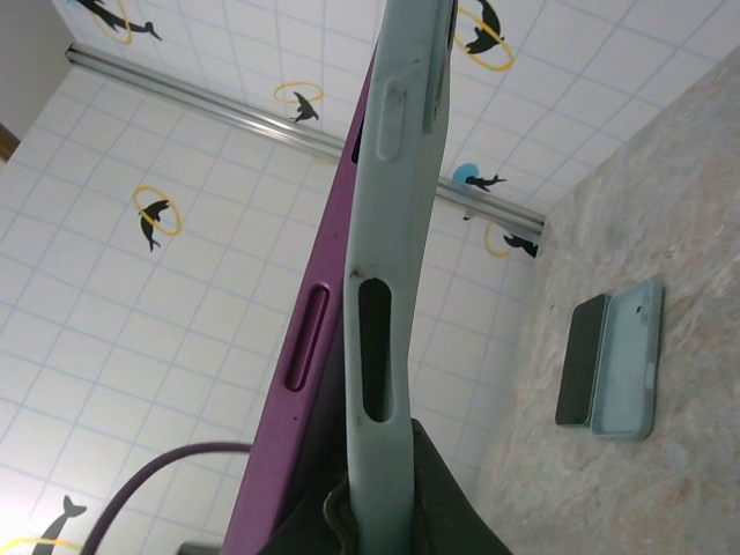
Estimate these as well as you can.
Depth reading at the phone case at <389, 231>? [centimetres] 6.8
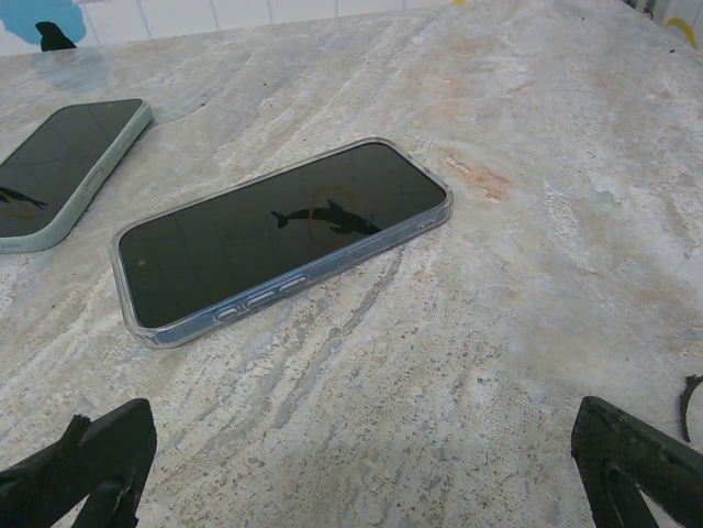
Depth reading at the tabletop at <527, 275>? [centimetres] 17.8
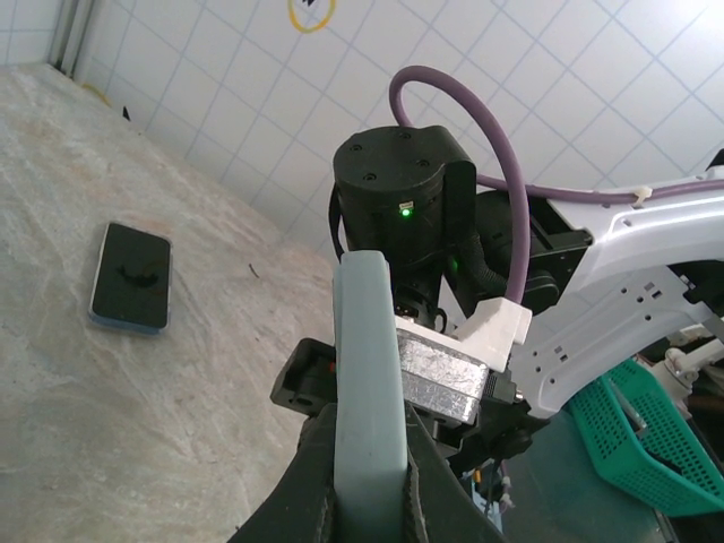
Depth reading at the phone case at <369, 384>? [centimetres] 7.6
